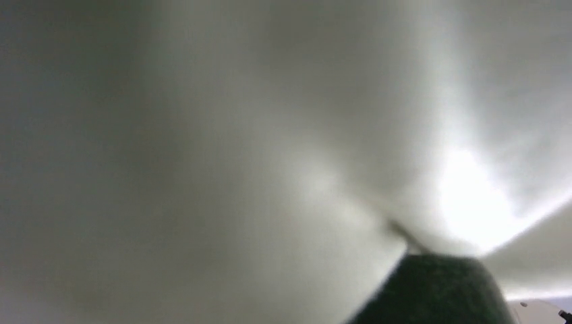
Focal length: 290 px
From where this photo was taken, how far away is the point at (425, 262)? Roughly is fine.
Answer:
about 3 cm
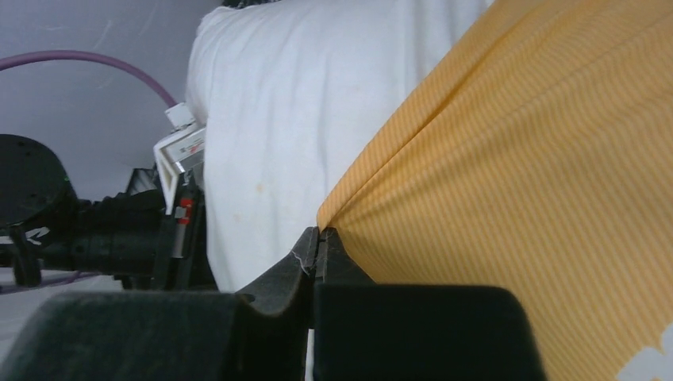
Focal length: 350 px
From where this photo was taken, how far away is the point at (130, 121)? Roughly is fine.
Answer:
about 71 cm
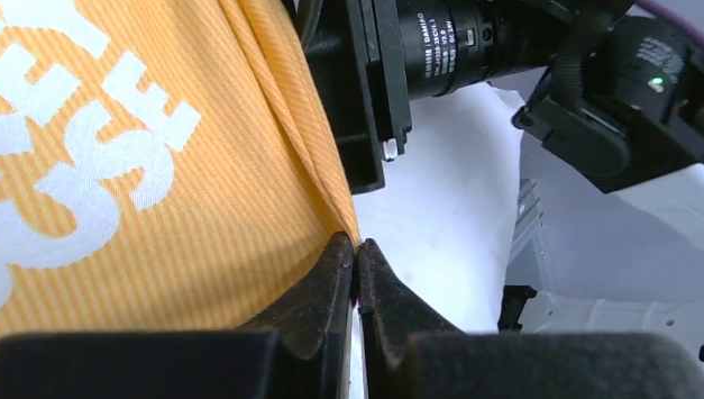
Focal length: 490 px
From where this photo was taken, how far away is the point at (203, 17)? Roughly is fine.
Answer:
about 13 cm
